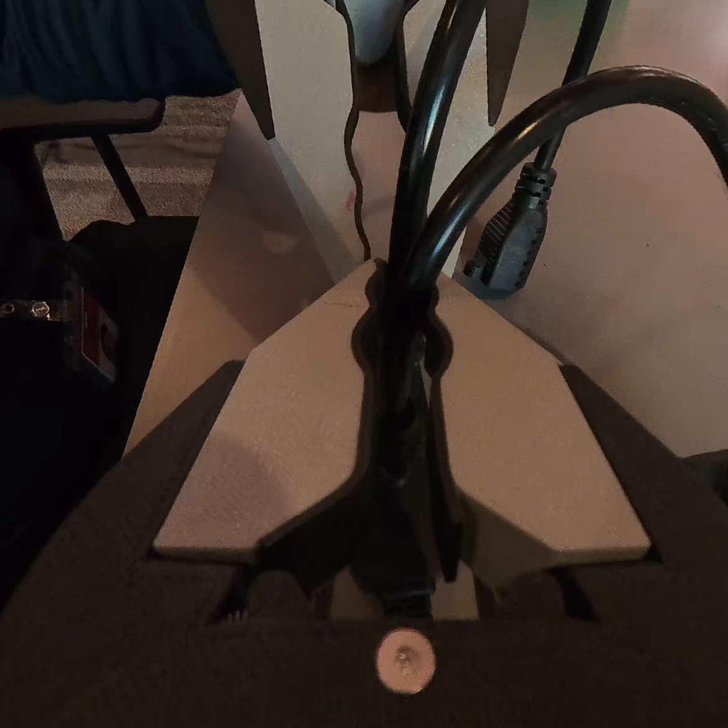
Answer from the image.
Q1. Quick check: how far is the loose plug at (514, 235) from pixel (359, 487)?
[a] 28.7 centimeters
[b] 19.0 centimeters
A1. b

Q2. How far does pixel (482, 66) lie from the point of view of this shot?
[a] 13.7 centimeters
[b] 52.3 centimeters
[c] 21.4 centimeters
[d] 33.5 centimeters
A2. a

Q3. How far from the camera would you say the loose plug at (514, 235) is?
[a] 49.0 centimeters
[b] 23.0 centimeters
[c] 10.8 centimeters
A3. b

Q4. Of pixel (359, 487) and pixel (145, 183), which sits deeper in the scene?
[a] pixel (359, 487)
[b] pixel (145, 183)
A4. b

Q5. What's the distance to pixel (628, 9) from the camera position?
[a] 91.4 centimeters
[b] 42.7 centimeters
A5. b

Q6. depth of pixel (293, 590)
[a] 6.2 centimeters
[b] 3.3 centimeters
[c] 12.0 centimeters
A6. a

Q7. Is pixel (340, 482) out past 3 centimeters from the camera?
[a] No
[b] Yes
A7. b

